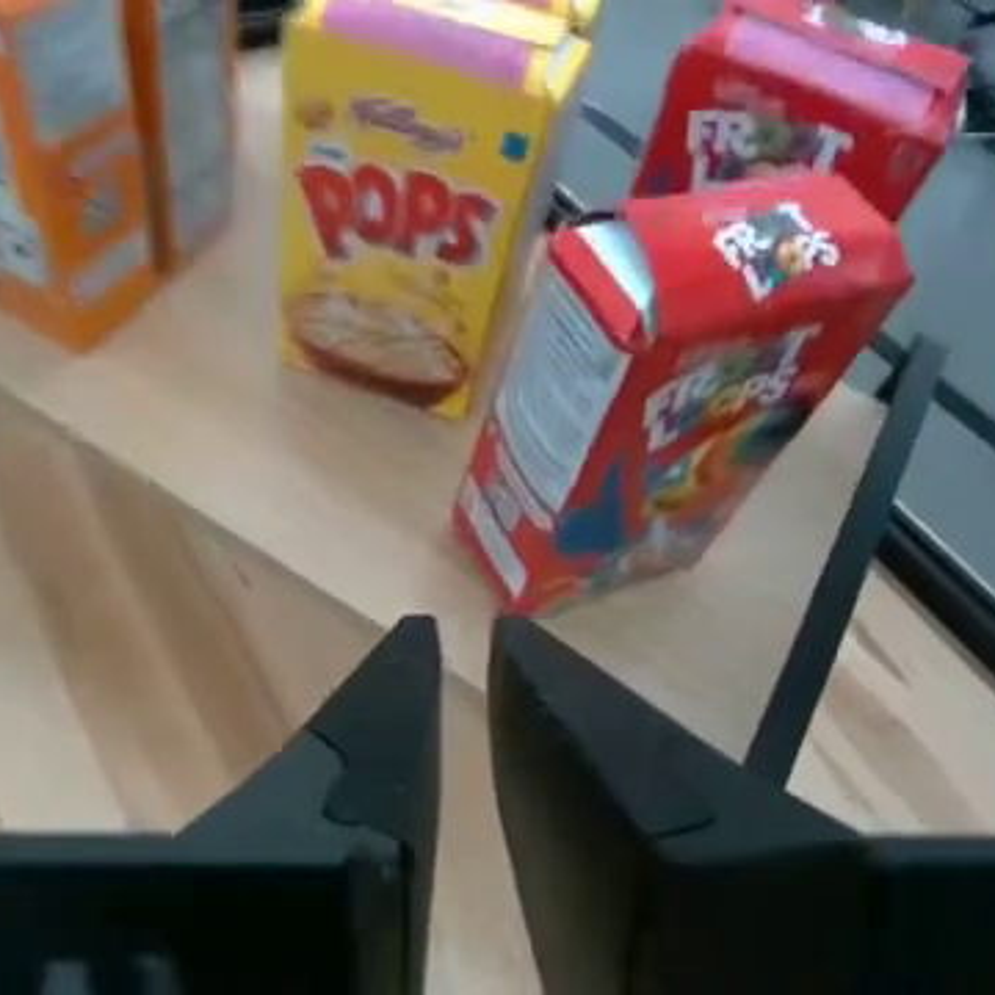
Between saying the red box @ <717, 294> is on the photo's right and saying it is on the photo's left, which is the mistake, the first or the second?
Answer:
the second
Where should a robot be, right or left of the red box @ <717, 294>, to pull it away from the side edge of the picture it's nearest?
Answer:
left
